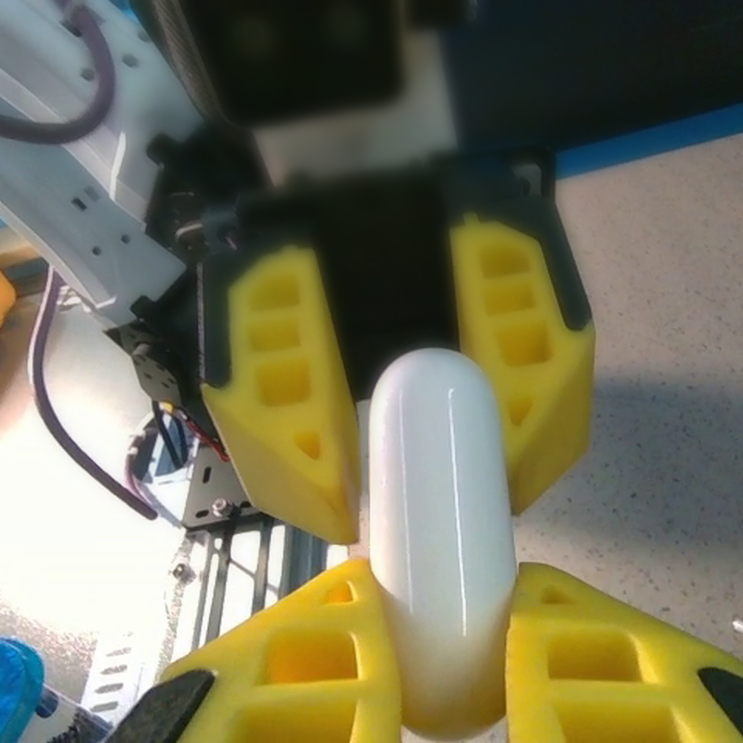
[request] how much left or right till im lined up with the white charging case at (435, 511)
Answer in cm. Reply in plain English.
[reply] Best guess: 0.3 centimetres left.
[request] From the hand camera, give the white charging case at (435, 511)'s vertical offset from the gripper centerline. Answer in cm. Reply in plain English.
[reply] Approximately 1.9 centimetres up.
